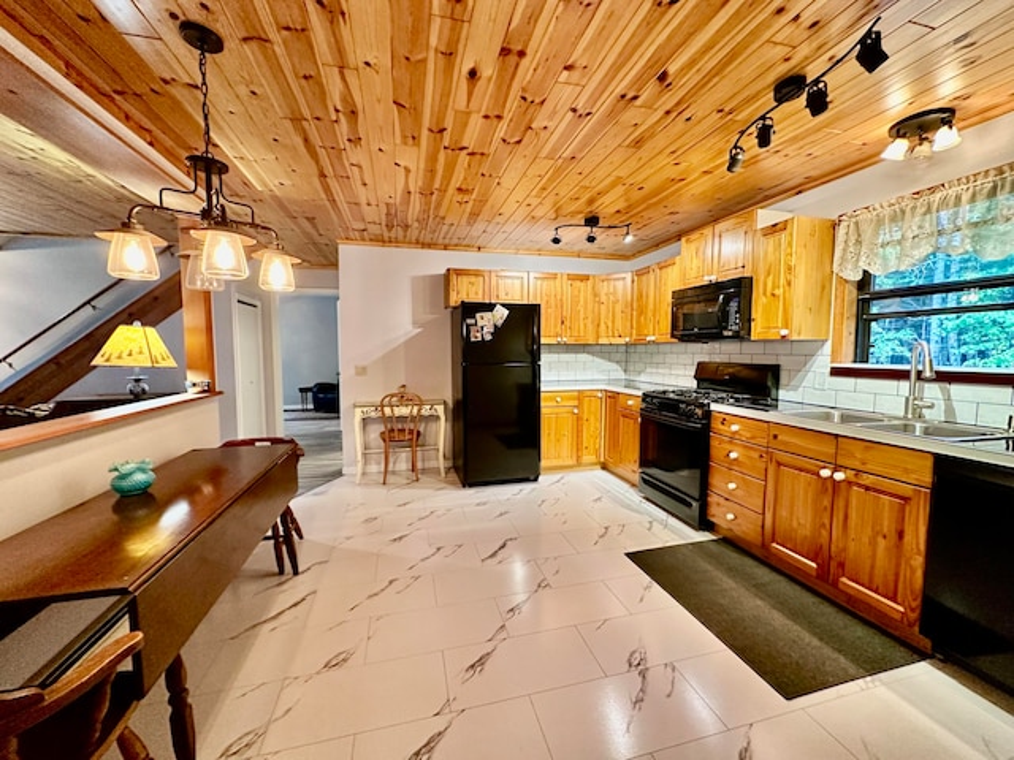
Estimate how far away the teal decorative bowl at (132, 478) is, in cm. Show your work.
Endpoints: (110, 478), (155, 478)
Real size ≈ 18.5 cm
Apparent size = 155 - 110 = 45 px
Focal length ≈ 430 px
Distance from the camera = focal length · real size / apparent size = 430 · 18.5 / 45 = 176.8 cm
